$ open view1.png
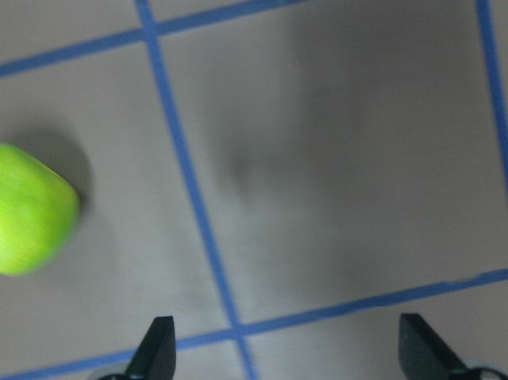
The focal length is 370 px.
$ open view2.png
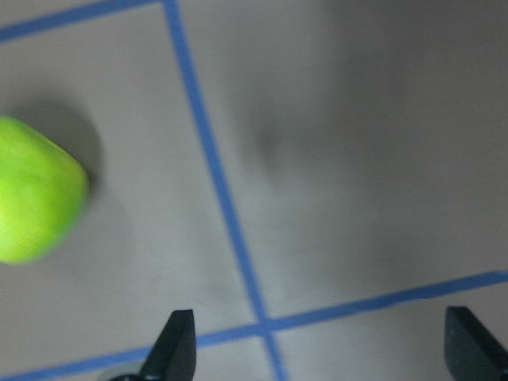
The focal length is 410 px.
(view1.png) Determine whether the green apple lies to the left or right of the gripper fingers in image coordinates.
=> Left
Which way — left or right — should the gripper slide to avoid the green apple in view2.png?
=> Right
